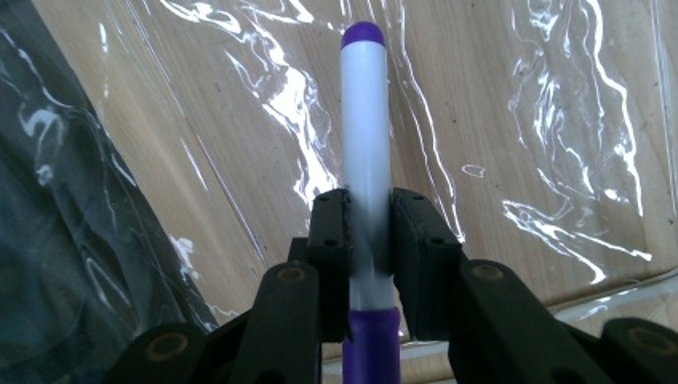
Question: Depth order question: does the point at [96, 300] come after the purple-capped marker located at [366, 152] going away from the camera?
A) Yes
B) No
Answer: A)

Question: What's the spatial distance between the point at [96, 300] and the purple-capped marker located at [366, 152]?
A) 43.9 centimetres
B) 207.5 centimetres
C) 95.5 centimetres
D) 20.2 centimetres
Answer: D)

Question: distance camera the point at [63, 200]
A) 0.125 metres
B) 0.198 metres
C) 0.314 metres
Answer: B)

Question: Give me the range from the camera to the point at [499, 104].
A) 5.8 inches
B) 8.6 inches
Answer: A)

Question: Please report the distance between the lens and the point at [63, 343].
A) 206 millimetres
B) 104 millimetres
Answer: A)

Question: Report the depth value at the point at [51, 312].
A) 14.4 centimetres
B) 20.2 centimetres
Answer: B)

